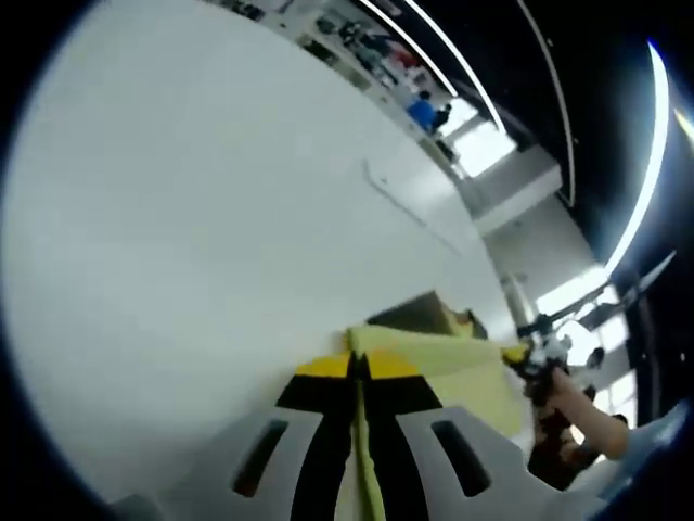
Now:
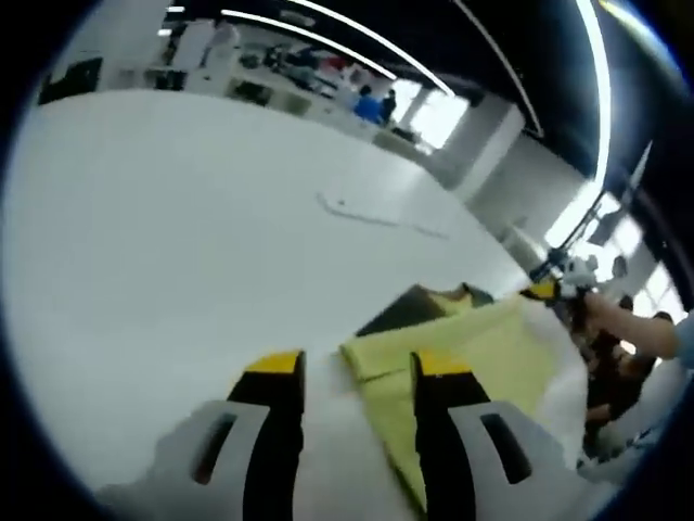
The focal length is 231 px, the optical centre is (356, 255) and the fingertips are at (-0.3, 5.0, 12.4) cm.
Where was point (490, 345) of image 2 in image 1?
[474, 381]
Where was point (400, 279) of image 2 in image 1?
[417, 280]
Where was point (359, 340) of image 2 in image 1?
[368, 328]
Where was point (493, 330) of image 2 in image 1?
[479, 368]
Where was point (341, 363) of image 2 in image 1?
[343, 347]
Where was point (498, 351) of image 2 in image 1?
[478, 389]
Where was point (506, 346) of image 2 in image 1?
[484, 388]
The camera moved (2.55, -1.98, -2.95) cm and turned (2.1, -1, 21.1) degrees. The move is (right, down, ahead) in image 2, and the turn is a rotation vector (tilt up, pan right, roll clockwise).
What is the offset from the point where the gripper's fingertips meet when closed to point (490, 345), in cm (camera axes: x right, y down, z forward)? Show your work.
In image 1: (474, 381)
Lens distortion: too large to triangulate
Depth by eye ≈ 23.7 cm
Right of the camera ≈ 16.8 cm
Down from the camera ≈ 11.2 cm
Offset = (right, down, depth) − fingertips = (16.8, 11.2, 23.7) − (-0.3, 5.0, 12.4) = (17.1, 6.2, 11.3) cm
If I closed now, would that point be between the fingertips? no
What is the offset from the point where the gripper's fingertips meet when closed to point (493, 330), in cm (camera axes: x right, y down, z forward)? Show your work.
In image 1: (479, 368)
Lens distortion: too large to triangulate
Depth by eye ≈ 26.4 cm
Right of the camera ≈ 18.9 cm
Down from the camera ≈ 10.3 cm
Offset = (right, down, depth) − fingertips = (18.9, 10.3, 26.4) − (-0.3, 5.0, 12.4) = (19.2, 5.3, 14.0) cm
If I closed now, would that point be between the fingertips? no
